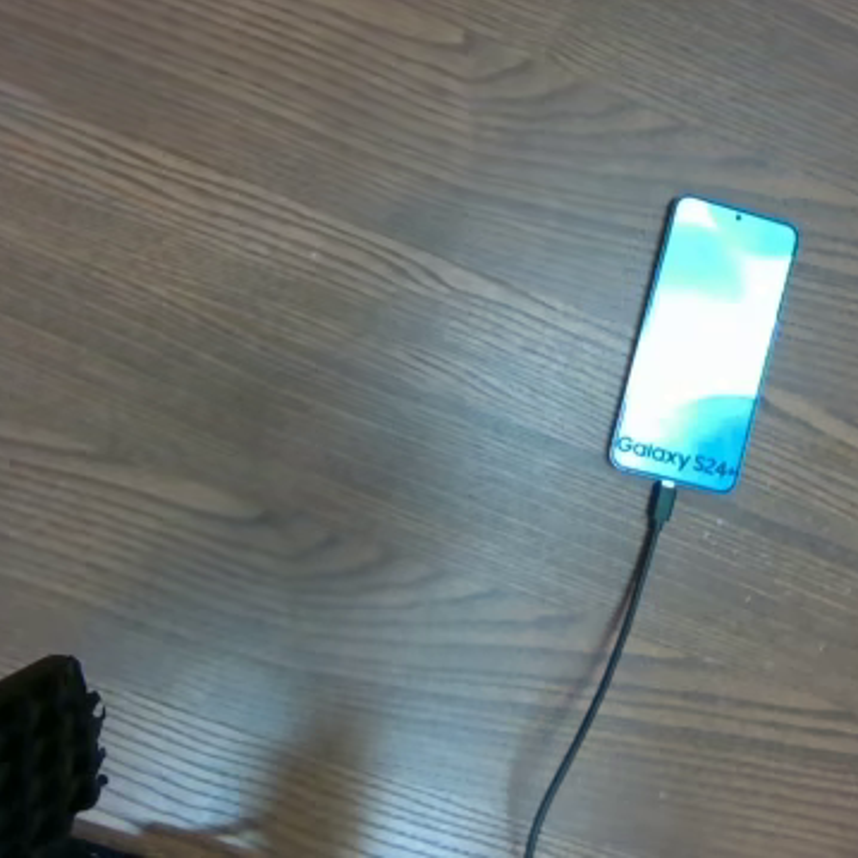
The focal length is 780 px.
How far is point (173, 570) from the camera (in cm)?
41.9
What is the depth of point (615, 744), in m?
0.445
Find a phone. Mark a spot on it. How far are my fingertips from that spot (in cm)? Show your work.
Where the fingertips would meet: pixel (462, 704), depth ≈ 9.5 cm
Phone: pixel (725, 249), depth ≈ 43.2 cm
Forward = object depth - fingertip depth = 43.2 - 9.5 = 33.7 cm
Right of the fingertips ≈ 14.3 cm
Down from the fingertips ≈ -13.4 cm
Distance = √(forward² + right² + down²) = √(33.7² + 14.3² + (-13.4)²) = 39.0 cm
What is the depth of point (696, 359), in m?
0.435
